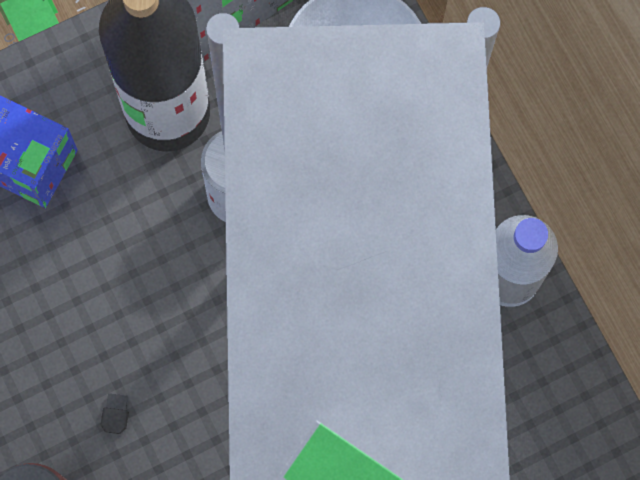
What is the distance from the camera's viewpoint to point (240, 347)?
1.03 meters

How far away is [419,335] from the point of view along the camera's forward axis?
1034mm

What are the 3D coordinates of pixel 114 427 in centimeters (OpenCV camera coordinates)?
(-20.1, 18.3, 164.9)

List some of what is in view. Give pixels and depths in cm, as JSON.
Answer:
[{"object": "plug", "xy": [115, 414], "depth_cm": 165.2}]

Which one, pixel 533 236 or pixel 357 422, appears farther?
pixel 533 236

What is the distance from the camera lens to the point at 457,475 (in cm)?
101.4

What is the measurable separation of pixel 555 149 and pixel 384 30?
112.7cm

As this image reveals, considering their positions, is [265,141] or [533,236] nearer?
[265,141]

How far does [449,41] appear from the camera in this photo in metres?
1.08

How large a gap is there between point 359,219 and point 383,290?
0.156 ft

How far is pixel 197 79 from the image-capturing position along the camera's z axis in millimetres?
1593

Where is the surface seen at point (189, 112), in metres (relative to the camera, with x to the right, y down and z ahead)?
(-0.127, -0.124, 1.643)

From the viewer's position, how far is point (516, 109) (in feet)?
7.43

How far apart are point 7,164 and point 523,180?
959mm

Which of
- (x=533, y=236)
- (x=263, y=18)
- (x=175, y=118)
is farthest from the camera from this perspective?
(x=263, y=18)

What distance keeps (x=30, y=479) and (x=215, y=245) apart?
32.9cm

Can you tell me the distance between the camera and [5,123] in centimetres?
165.9

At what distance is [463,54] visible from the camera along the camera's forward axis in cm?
108.0
